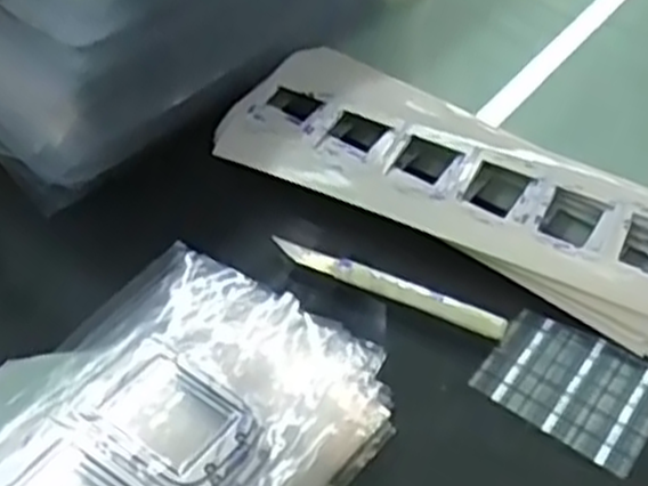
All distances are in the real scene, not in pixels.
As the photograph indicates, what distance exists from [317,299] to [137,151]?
126 millimetres

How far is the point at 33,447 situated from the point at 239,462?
0.06m

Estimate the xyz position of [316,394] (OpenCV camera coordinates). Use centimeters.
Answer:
(-0.2, 4.8, 29.2)

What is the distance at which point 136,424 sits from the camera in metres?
0.29

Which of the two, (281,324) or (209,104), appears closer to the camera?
(281,324)

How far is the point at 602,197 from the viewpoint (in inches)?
17.04

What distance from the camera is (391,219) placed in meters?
0.42

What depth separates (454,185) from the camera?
432 mm

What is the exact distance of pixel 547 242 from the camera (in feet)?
1.34

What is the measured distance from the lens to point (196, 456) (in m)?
0.28

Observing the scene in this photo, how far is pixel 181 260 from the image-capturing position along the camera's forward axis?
0.33 metres

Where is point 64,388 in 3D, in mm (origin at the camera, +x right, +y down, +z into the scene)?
(-83, 47, 295)

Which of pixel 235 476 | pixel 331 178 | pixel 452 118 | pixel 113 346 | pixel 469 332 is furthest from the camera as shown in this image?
pixel 452 118

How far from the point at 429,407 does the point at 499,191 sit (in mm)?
138

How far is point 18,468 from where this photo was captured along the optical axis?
0.27 m

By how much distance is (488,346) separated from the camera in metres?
0.38

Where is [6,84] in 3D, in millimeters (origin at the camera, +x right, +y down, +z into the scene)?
(-141, -70, 406)

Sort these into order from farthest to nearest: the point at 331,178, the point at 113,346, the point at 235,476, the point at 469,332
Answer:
the point at 331,178
the point at 469,332
the point at 113,346
the point at 235,476

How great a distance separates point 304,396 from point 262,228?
16.7 centimetres

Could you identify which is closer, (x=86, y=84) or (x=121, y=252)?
(x=86, y=84)

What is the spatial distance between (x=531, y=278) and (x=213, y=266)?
0.15 meters

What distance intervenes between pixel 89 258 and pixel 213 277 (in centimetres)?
16.9

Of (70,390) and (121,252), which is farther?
(121,252)
